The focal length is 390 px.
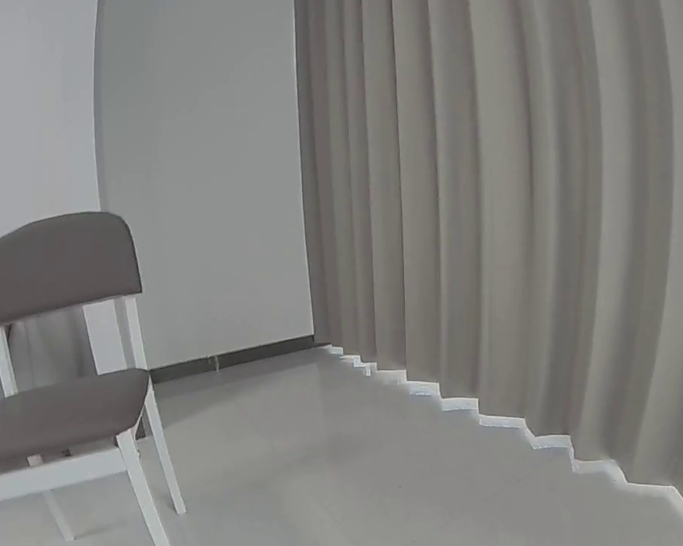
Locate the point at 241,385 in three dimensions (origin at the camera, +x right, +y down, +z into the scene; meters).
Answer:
(-0.534, 0.570, 1.958)

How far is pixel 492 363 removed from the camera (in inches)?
51.00

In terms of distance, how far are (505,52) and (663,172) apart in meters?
0.67

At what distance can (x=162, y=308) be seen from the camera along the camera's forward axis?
2.16 m

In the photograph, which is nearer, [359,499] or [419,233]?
[359,499]

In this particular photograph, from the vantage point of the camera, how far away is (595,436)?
923 millimetres

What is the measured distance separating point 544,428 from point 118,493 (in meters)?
1.42

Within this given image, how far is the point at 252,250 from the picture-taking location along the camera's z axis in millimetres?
2418

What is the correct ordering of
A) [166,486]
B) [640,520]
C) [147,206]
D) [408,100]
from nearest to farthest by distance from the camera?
[640,520] < [166,486] < [408,100] < [147,206]

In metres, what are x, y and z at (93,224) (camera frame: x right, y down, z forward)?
(-0.548, -0.134, 0.816)

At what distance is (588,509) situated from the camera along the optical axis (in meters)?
0.74

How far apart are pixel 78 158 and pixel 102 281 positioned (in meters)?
0.84

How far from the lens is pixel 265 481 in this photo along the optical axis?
1039mm

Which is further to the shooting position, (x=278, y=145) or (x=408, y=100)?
(x=278, y=145)

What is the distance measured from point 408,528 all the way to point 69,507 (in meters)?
1.06

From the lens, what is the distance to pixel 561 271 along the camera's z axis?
1065mm

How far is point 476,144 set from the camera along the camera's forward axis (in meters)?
1.35

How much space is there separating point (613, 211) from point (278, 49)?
2.32 metres

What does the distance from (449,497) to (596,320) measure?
0.62 m

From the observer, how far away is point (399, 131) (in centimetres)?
165.8

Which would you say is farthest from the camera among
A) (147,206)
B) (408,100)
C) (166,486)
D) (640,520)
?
(147,206)

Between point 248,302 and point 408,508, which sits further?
point 248,302

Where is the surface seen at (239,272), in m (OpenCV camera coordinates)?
(-0.614, -0.017, 2.377)
